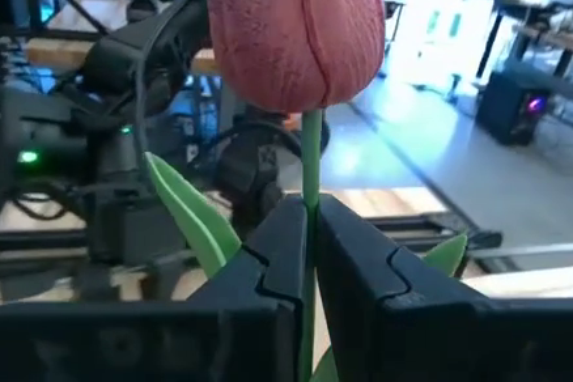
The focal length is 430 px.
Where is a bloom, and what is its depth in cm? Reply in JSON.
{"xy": [287, 1], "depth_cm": 8.4}
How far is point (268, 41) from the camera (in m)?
0.086
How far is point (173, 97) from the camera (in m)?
0.375
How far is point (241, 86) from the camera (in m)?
0.092
